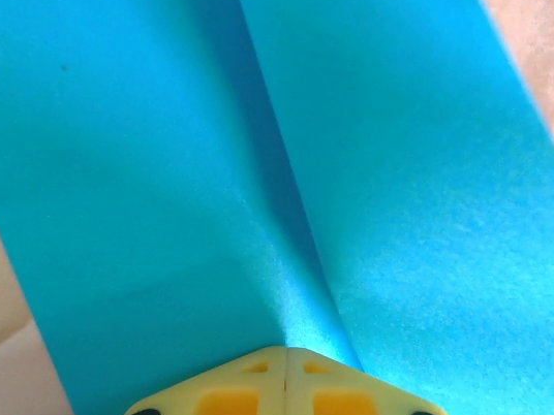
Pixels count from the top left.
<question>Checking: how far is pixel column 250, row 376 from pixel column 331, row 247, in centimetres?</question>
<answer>3.2 centimetres</answer>
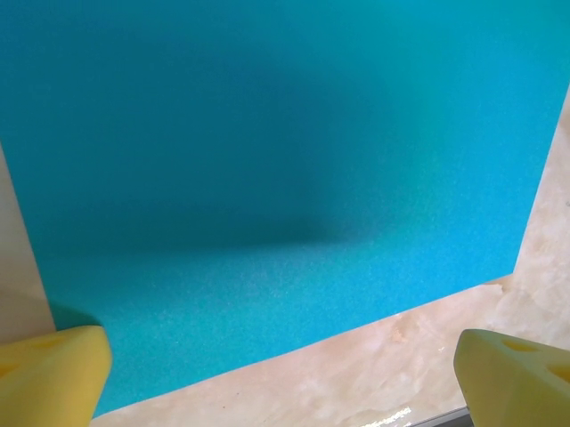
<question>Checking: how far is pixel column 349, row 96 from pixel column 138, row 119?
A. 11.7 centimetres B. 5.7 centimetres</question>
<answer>B</answer>
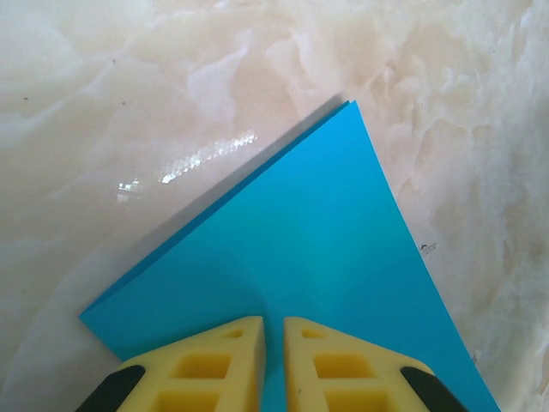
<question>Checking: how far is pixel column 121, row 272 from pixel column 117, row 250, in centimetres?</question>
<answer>0.5 centimetres</answer>
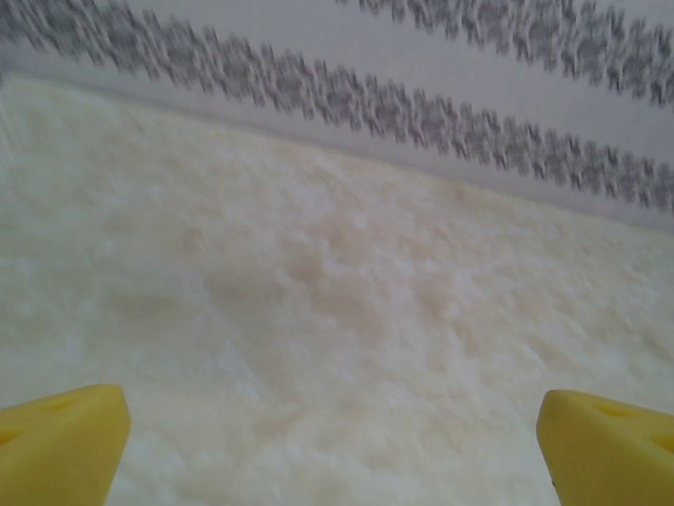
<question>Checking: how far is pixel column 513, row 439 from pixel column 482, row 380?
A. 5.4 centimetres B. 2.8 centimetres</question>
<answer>A</answer>
